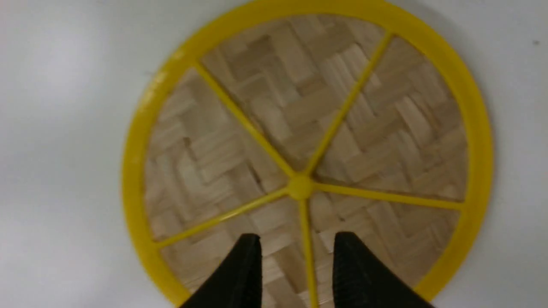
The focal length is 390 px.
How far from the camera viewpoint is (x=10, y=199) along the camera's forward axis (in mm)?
254

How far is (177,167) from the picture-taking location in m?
0.235

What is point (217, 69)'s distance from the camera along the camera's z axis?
22.9 cm

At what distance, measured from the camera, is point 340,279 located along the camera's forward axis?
0.103 metres

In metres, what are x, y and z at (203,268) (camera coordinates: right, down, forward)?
(-0.049, 0.066, 0.240)

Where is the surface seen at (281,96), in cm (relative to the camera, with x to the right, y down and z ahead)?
(-0.1, -3.7, 22.3)

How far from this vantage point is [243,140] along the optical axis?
22.5 centimetres

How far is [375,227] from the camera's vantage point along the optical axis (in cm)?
22.5

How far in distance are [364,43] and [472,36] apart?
2.72 inches

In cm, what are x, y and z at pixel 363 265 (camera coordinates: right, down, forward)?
(1.9, 2.5, 9.2)

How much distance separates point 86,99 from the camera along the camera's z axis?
24.8cm

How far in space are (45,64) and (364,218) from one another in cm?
22.1

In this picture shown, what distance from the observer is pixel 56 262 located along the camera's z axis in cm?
25.5

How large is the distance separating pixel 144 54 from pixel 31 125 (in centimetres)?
8.7

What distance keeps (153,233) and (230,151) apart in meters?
0.074

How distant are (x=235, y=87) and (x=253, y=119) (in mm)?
23

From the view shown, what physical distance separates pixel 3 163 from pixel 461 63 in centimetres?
29.0

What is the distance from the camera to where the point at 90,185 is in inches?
9.88
